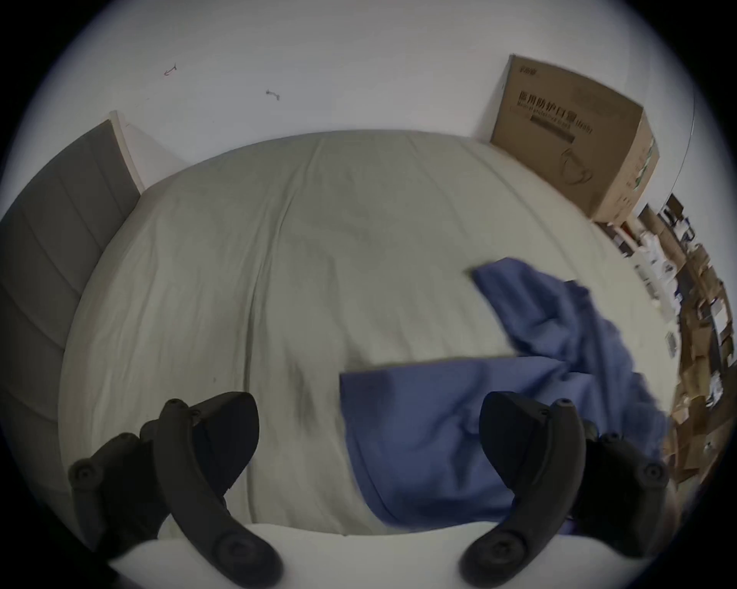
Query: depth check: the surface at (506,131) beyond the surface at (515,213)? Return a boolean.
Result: true
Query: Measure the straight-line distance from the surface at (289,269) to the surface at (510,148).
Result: I get 102.6 centimetres.
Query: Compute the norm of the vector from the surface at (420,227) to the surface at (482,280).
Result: I'd say 11.4 centimetres.
